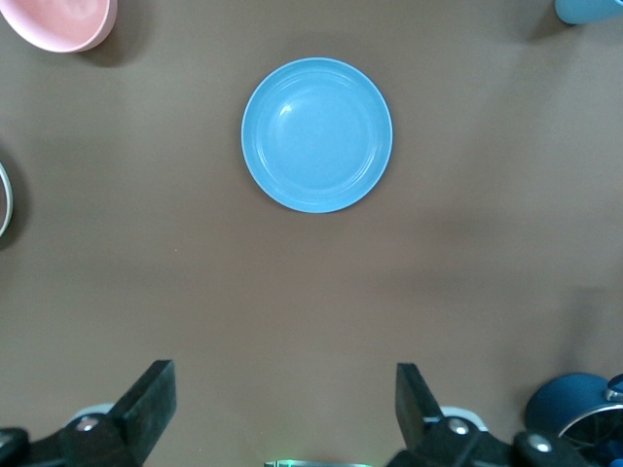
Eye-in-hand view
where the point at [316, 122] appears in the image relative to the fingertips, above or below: Above.
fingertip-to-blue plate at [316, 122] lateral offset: Right by 1.8 centimeters.
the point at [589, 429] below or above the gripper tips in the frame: Below.
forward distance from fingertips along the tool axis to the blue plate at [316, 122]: 36.7 centimeters.
